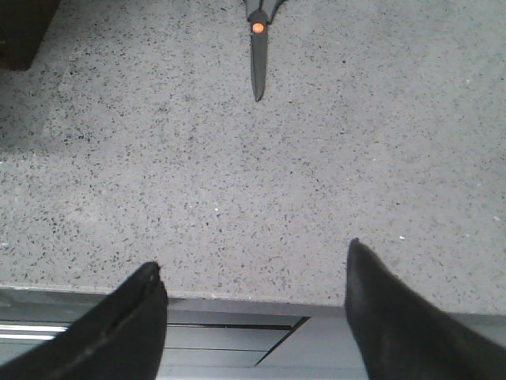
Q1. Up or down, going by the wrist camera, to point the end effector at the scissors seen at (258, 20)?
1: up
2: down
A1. 1

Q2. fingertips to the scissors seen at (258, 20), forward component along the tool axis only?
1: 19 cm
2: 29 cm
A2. 2

